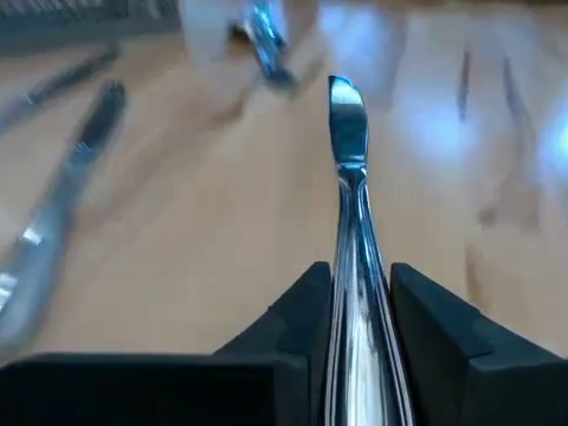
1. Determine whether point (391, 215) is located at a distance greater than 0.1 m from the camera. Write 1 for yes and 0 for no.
1
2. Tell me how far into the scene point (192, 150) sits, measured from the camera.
Approximately 0.220 m.
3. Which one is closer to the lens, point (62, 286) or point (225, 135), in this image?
Point (62, 286) sits closer.
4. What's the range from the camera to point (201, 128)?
0.240 m from the camera.
